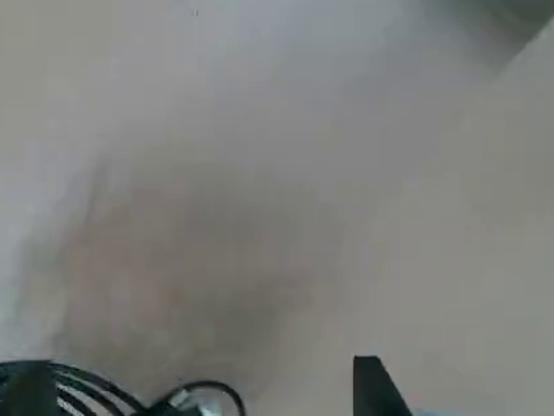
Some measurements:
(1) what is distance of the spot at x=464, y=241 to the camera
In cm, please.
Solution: 40.8 cm
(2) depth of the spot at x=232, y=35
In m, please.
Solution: 0.366 m
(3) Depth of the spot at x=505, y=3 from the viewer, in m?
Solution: 0.366 m
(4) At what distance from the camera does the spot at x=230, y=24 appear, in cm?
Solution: 36.4 cm
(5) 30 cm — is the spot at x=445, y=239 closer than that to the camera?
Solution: nope
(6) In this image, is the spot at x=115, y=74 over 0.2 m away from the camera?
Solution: yep
